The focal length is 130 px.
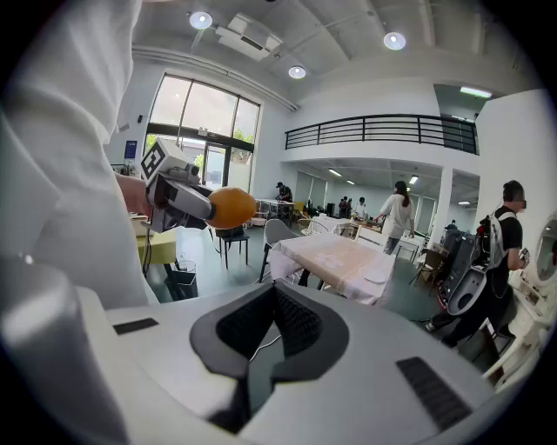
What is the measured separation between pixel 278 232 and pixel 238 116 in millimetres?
4871

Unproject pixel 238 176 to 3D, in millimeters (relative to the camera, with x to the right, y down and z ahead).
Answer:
(-1503, -1684, 4803)

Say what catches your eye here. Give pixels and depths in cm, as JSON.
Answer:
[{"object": "plate", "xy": [380, 279], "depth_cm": 56.5}, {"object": "orange", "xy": [231, 208], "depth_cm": 18.5}]

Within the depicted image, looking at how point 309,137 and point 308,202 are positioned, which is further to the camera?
point 308,202

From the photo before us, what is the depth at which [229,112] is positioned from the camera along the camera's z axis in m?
3.727

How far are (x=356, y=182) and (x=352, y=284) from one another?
703.1cm

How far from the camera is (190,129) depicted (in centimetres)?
314.7

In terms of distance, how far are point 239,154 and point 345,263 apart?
5.064 m

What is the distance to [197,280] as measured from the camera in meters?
1.458

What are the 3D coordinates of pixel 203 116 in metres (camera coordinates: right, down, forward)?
(-2.426, -3.372, 3.268)

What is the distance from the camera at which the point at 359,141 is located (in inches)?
122.19

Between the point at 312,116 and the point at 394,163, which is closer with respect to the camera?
the point at 394,163

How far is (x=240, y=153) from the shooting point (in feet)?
14.972

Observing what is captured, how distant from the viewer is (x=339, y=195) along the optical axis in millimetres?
6665

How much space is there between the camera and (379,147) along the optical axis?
8.897 feet

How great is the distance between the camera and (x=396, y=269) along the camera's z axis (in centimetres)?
212.9

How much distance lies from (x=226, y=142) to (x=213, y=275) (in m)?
4.283

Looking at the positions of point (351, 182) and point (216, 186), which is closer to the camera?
point (216, 186)
